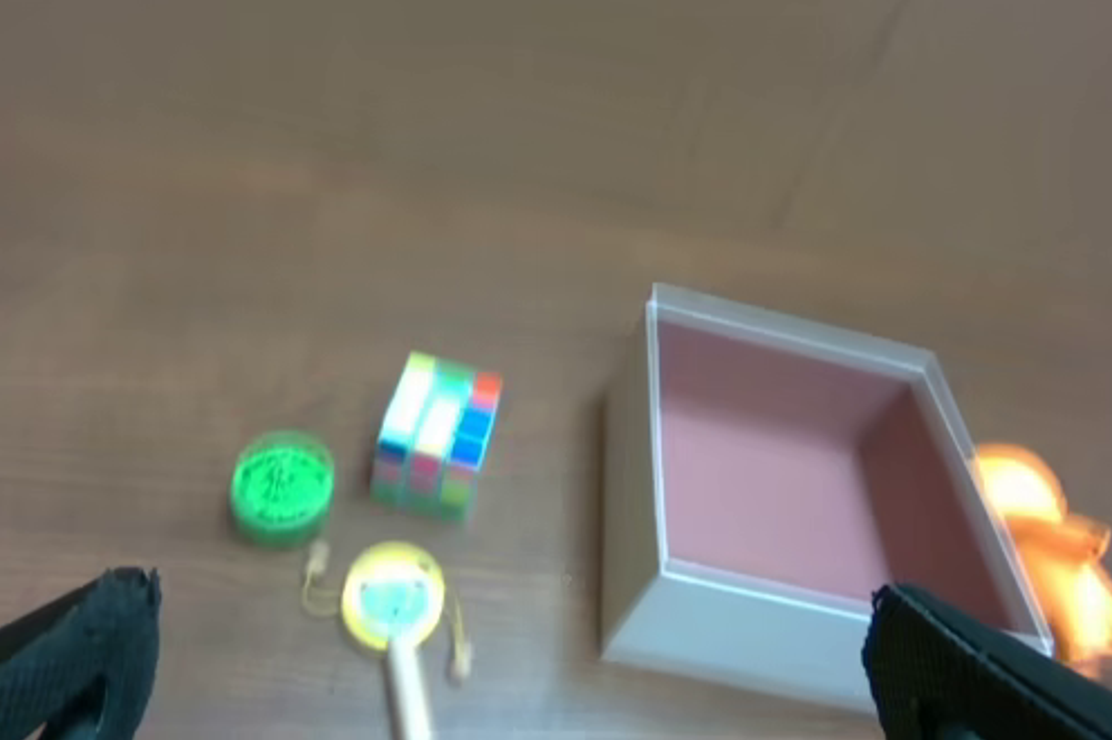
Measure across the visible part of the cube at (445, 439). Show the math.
Actual span ≈ 5.5 cm
Edge pixels: (384, 422), (486, 451)
Span in the image = √((486 − 384)² + (451 − 422)²) = 106 px
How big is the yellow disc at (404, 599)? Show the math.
Actual span ≈ 5.0 cm
Edge pixels: (347, 585), (442, 609)
Span in the image = √((442 − 347)² + (609 − 585)²) = 98 px
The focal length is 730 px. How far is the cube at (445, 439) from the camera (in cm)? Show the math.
Distance = focal length × actual span / span in the image = 730 × 5.5 / 106 = 37.9 cm
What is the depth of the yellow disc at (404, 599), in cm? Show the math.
Distance = focal length × actual span / span in the image = 730 × 5.0 / 98 = 37.2 cm
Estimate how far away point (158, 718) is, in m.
0.31
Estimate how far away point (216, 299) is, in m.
0.49
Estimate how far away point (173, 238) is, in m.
0.53
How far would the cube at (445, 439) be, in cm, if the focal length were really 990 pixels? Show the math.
Distance = focal length × actual span / span in the image = 990 × 5.5 / 106 = 51.4 cm
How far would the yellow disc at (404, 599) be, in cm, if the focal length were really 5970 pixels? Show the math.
Distance = focal length × actual span / span in the image = 5970 × 5.0 / 98 = 304.6 cm
